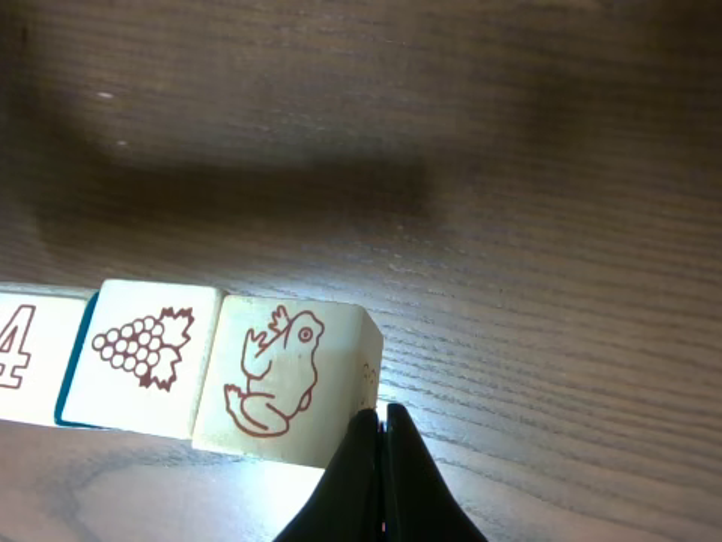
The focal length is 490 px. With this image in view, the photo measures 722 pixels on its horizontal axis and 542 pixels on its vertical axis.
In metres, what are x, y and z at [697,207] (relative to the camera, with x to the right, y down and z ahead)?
(0.107, -0.020, 0.151)

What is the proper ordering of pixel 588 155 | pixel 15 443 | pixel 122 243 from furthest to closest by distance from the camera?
pixel 15 443, pixel 122 243, pixel 588 155

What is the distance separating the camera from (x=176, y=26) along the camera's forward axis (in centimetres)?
16.8

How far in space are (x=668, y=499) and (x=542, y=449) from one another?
0.05 m

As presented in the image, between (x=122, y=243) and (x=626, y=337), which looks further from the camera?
(x=122, y=243)

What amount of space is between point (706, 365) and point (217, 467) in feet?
0.60

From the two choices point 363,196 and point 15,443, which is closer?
point 363,196

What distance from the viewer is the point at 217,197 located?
0.18 m

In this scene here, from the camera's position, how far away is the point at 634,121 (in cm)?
15.0

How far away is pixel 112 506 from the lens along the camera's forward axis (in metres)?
0.21

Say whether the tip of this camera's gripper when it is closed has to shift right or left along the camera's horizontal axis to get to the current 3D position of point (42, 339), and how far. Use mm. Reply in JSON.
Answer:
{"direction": "left", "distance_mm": 69}

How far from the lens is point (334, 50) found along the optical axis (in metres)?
0.16

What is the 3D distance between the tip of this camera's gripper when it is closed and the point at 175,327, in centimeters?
4.5

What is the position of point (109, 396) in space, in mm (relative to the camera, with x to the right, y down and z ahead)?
(-50, 25, 97)

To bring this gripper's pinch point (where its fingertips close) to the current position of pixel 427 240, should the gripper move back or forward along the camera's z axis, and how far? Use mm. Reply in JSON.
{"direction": "forward", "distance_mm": 72}

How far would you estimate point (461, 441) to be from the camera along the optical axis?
0.580 feet

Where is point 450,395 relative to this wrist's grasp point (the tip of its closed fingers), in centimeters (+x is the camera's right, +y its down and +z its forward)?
(3.1, 1.0, 7.9)

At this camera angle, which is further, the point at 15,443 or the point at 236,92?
the point at 15,443

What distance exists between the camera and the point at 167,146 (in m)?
0.18

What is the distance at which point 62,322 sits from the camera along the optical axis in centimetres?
10.4

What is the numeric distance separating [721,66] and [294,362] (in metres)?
0.15

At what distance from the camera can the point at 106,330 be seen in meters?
0.10

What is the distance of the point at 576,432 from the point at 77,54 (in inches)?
8.78

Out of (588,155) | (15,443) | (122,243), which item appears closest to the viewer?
(588,155)

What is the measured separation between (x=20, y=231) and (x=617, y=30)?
0.734 feet

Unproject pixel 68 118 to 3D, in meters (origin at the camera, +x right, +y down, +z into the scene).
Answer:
(-0.108, -0.056, 0.180)

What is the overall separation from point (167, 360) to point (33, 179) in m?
0.14
